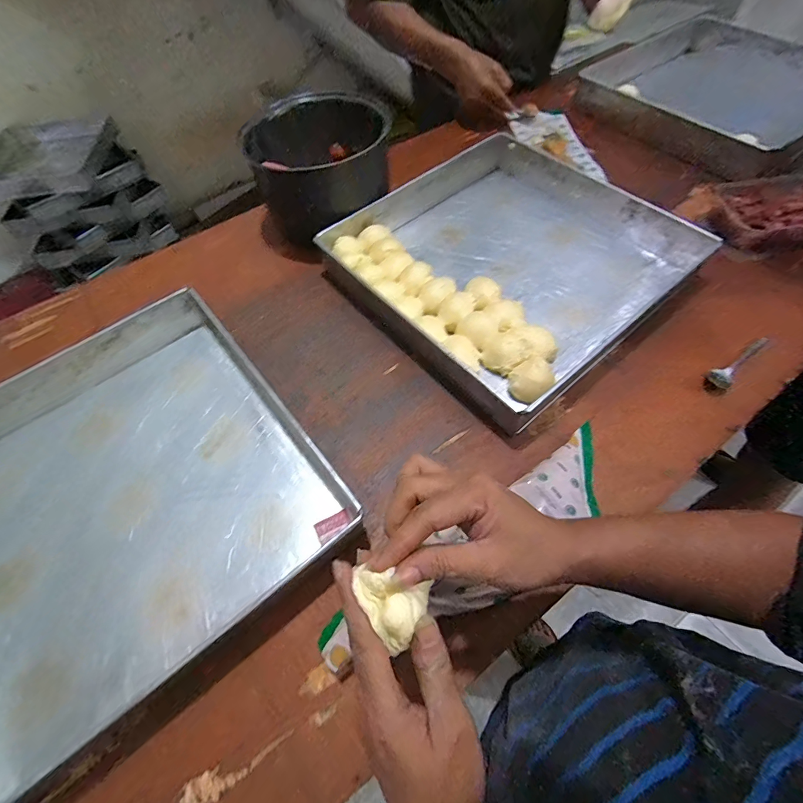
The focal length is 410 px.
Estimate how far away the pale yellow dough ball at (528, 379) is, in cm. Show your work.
Opposite edges: (511, 395), (550, 363)
Real size ≈ 6.1 cm
Size in the image = √((550 − 511)² + (395 − 363)²) = 50 px
Depth = focal length × real size ÷ size in the image = 410 × 6.1 ÷ 50 = 50.0 cm
